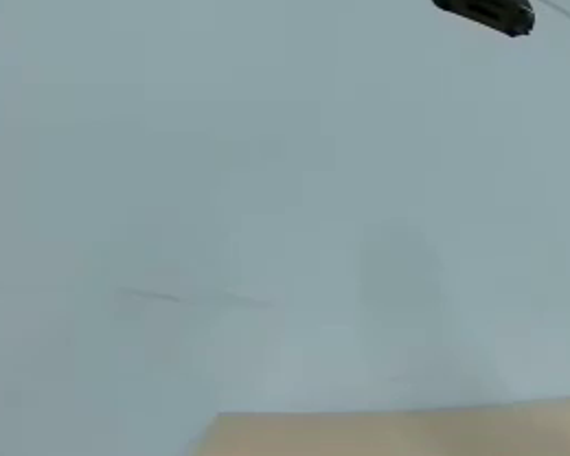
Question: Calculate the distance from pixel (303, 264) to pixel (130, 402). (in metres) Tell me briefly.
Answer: The straight-line distance between pixel (303, 264) and pixel (130, 402) is 0.339 m.

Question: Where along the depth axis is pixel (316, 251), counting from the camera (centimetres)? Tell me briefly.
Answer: The distance between the lens and pixel (316, 251) is 51.5 cm.

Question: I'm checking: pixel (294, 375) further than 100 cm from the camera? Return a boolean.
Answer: False

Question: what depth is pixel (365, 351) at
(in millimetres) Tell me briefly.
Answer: From where the picture was taken, pixel (365, 351) is about 491 mm away.

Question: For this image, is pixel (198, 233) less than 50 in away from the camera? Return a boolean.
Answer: True

